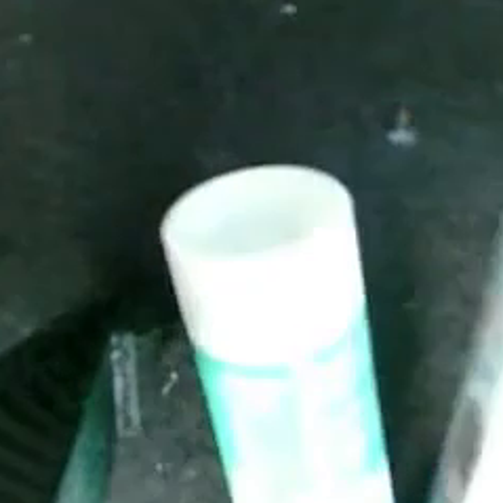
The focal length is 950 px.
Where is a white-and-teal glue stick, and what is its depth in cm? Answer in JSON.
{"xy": [262, 238], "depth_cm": 9.1}
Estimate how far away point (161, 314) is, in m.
0.12
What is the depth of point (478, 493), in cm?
10.9
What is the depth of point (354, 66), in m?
0.10
